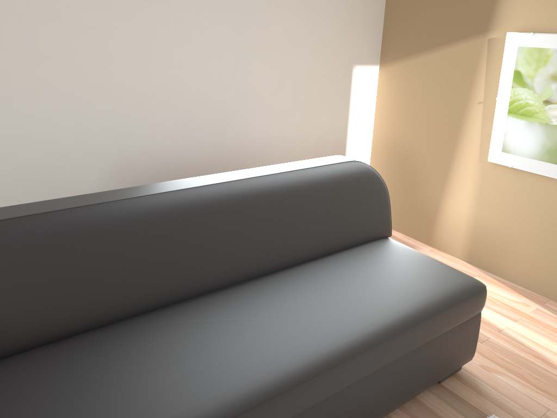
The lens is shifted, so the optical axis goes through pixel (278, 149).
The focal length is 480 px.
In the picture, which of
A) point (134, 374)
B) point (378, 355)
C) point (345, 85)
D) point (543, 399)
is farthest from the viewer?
point (345, 85)

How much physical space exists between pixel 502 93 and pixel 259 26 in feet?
5.15

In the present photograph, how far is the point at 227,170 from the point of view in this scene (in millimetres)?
3128

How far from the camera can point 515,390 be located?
2.13 m

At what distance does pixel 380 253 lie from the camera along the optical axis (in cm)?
233

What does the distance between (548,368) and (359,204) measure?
1.17 metres

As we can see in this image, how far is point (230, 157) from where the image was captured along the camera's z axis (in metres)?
3.12

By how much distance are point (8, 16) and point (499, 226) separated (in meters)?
3.04

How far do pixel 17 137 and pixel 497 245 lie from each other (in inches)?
115

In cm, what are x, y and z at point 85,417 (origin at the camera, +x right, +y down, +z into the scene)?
(-51, 71, 127)

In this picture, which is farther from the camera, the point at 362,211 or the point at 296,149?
the point at 296,149

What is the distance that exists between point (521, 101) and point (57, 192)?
8.87 feet

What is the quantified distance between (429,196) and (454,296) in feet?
5.28

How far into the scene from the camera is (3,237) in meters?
1.56

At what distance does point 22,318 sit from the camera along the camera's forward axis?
1516 millimetres

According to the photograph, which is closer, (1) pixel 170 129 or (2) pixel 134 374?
(2) pixel 134 374

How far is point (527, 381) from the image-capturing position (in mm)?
2191

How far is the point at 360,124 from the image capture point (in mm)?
3795

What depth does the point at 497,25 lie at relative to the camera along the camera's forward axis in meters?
2.98

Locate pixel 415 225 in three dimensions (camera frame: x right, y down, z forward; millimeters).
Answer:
(1050, 575, 3659)

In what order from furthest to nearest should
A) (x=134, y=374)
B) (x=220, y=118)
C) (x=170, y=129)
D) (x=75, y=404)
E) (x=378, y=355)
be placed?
(x=220, y=118)
(x=170, y=129)
(x=378, y=355)
(x=134, y=374)
(x=75, y=404)

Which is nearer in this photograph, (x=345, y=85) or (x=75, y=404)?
(x=75, y=404)

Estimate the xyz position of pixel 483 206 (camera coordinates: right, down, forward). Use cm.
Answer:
(137, 37, 319)
